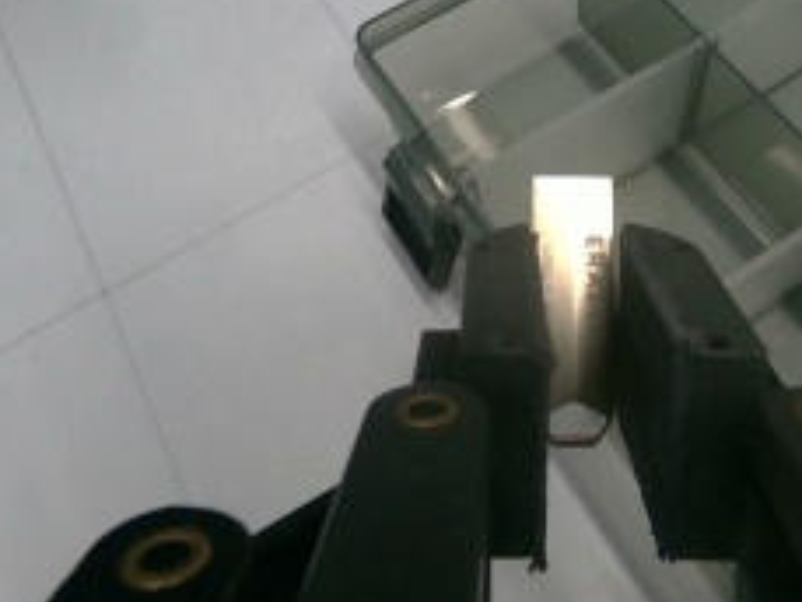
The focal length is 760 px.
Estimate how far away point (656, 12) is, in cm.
17.8
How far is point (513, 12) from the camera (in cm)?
20.0
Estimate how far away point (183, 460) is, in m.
0.179
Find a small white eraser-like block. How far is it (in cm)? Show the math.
Pixel: (572, 197)
Opposite edges: (572, 176), (572, 400)
Apparent size = 400 - 176 = 224 px
Real size ≈ 3.1 cm
Distance = focal length * real size / apparent size = 760 * 3.1 / 224 = 10.5 cm
